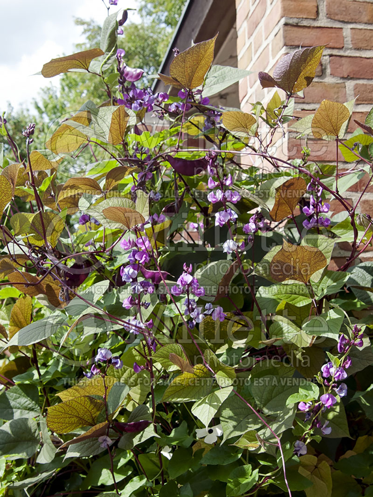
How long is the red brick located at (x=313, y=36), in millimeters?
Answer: 159
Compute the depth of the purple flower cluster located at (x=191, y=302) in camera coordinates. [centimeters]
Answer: 117.1
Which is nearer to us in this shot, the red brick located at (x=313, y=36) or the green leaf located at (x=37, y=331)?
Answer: green leaf
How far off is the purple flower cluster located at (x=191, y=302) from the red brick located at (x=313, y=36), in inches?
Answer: 37.5
